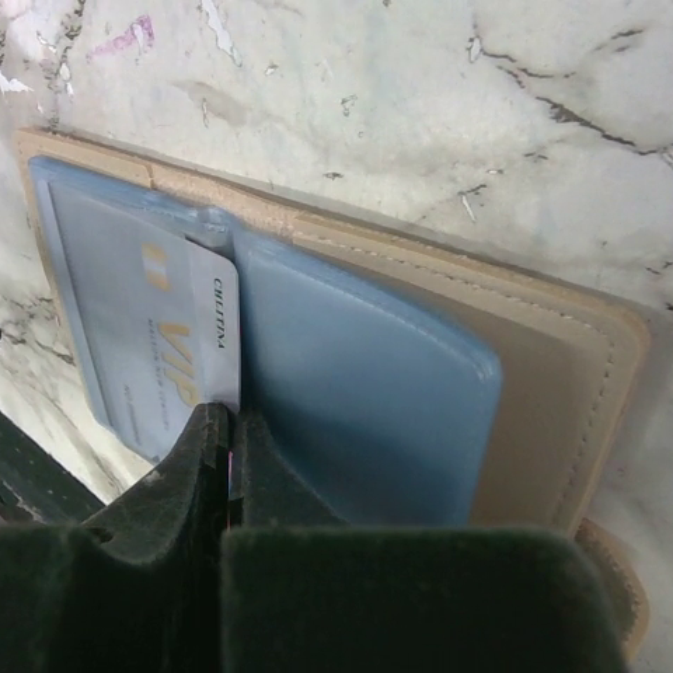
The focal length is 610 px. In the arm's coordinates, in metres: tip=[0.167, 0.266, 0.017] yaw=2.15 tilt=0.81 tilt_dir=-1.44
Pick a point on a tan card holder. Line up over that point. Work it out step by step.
Tan card holder: pixel (569, 340)
Going straight down, the gripper lands at: (255, 404)
Gap right in the image ≈ 0.066 m
Gap up in the image ≈ 0.049 m
Image right, in the arm's axes = (cos(yaw), sin(yaw)) = (cos(2.15), sin(2.15)) = (-0.547, 0.837)
Image up, in the arm's axes = (-sin(yaw), cos(yaw)) = (-0.837, -0.547)
Move = gap right * image right + gap up * image up = 0.066 * (-0.547, 0.837) + 0.049 * (-0.837, -0.547) = (-0.077, 0.028) m
New position = tip + move = (0.167, 0.266) + (-0.077, 0.028) = (0.090, 0.294) m
Distance to move = sqrt((-0.077)^2 + 0.028^2) = 0.082 m
Lined up before moving (within 0.02 m)? 0.082 >= 0.02, so no
